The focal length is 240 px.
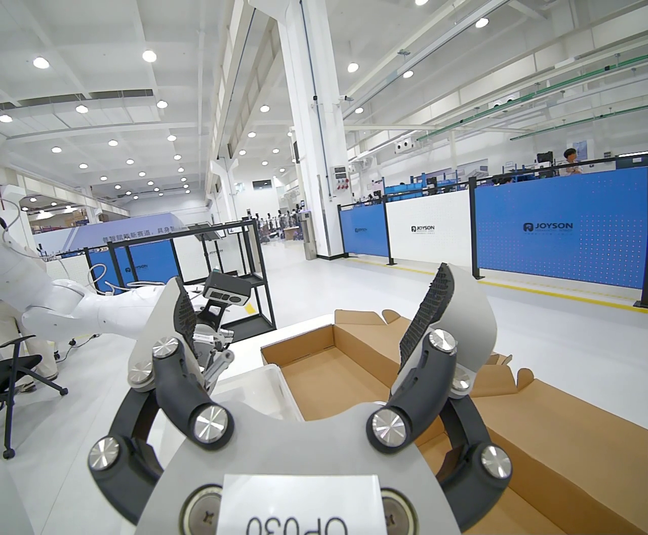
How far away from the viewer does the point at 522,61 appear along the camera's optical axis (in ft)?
11.89

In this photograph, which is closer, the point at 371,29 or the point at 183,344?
the point at 183,344

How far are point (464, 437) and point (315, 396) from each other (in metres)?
0.50

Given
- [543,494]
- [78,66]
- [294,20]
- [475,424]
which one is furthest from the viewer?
[78,66]

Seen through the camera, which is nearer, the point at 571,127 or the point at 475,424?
the point at 475,424

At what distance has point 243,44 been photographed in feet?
9.85

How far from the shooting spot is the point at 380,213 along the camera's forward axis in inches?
129.85

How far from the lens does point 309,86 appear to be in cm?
274.6

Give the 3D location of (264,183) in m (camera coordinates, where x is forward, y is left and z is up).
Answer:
(4.968, 1.033, 1.486)

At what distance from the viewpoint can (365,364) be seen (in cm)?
56.6

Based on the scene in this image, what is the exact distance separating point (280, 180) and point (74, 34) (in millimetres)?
3535

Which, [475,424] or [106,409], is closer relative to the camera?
[475,424]

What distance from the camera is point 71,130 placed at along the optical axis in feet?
12.89

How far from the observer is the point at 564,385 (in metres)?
1.10

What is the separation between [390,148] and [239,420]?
19.762 feet

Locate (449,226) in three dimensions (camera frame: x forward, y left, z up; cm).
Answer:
(269.0, -149.3, 34.0)

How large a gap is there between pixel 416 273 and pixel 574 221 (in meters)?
1.51

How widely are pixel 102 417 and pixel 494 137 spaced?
611.2 cm

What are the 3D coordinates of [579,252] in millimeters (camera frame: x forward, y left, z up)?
(1834, -2165, 37)

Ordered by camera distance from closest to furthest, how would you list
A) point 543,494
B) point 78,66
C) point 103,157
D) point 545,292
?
point 543,494
point 545,292
point 78,66
point 103,157

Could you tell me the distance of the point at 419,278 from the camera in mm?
2776

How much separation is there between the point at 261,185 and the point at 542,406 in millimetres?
5093

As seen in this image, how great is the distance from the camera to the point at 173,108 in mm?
4338
